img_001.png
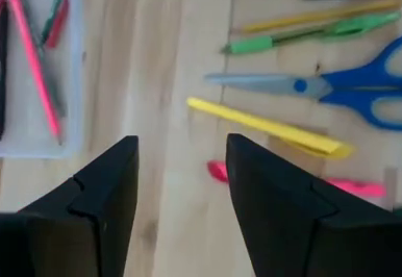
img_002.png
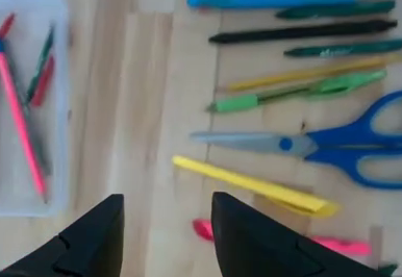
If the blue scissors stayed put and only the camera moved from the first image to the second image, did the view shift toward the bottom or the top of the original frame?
the top

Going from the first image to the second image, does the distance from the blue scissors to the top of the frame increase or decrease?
increase

